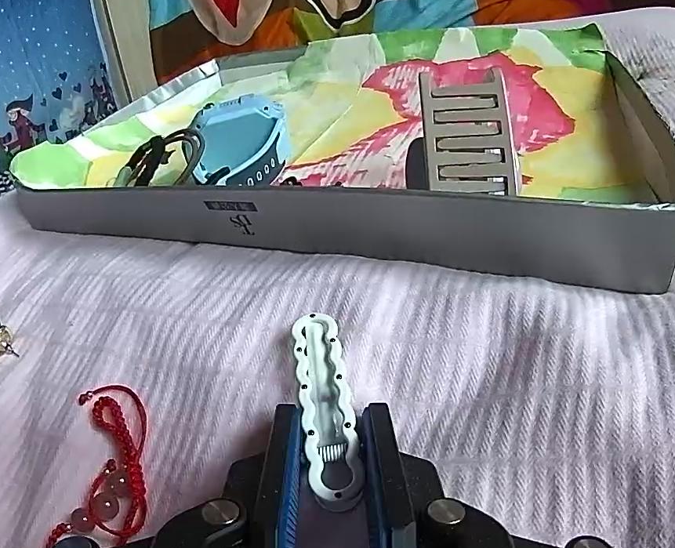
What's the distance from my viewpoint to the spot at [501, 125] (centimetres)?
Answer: 14.8 cm.
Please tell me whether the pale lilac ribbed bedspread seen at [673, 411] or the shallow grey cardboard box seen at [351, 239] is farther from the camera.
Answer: I think the shallow grey cardboard box.
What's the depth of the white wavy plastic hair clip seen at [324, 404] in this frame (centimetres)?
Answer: Roughly 11.9 cm from the viewpoint.
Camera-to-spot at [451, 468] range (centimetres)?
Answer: Its depth is about 9.9 cm.
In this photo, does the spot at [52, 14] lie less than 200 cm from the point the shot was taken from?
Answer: yes
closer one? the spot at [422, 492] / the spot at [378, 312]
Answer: The spot at [422, 492] is closest.
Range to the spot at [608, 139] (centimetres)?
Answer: Close to 22.3 cm.
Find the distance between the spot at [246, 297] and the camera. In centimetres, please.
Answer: I'd estimate 16.4 cm.
